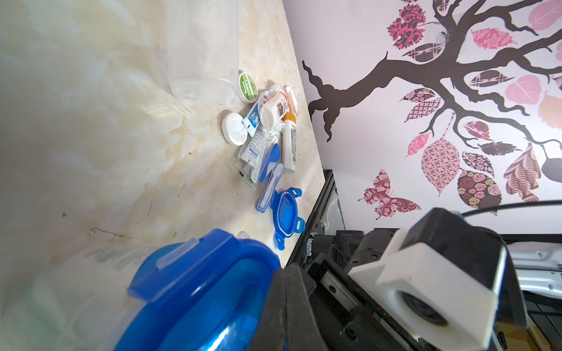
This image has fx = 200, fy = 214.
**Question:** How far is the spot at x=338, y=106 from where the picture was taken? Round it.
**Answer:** About 63 centimetres.

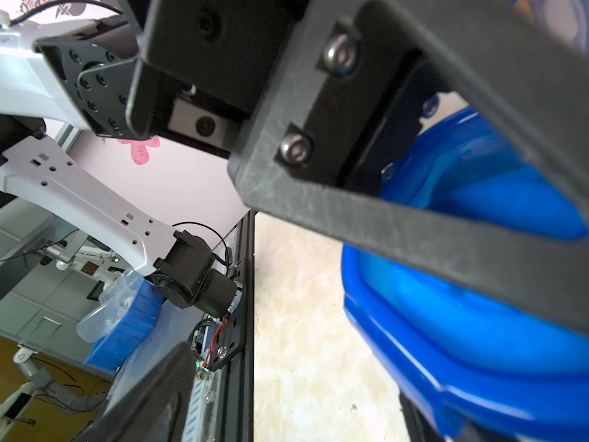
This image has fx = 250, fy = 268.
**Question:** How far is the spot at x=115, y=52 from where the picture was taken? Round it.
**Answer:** About 15 centimetres.

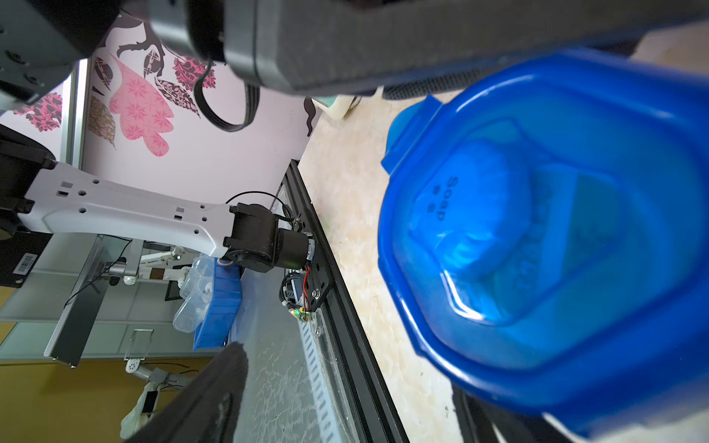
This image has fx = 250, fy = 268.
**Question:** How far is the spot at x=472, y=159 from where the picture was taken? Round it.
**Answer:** About 8 centimetres.

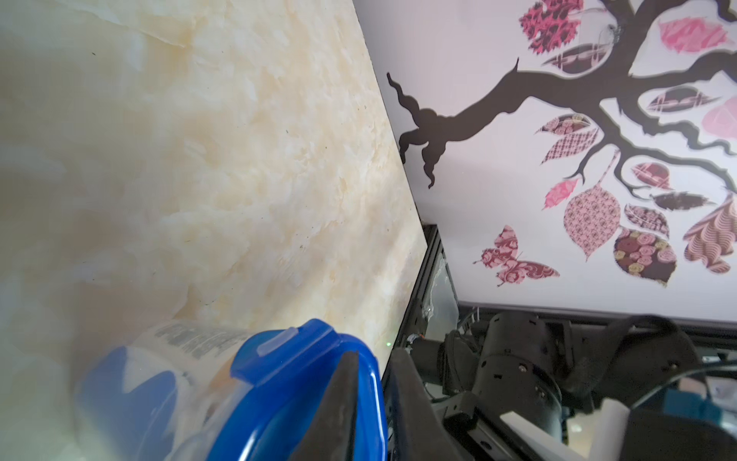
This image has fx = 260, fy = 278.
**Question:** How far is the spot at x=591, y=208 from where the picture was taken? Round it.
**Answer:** About 52 centimetres.

